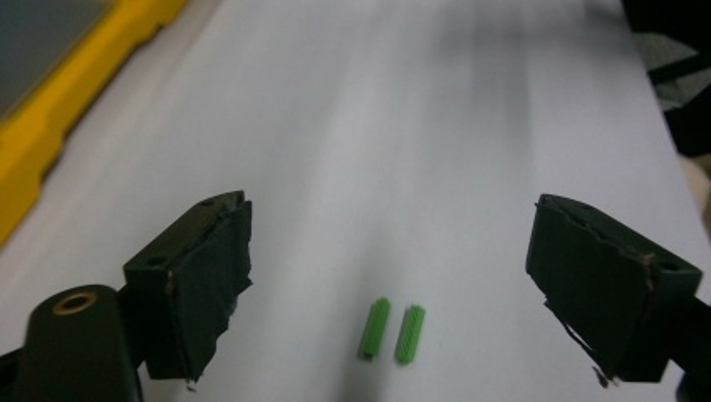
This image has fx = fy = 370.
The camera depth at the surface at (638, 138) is 24.5 cm.
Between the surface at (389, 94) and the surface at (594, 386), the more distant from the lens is the surface at (389, 94).
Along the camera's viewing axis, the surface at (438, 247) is 18.6 cm out.
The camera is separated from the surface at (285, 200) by 19.0 cm.
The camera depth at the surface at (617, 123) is 25.0 cm.
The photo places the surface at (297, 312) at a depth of 16.2 cm.
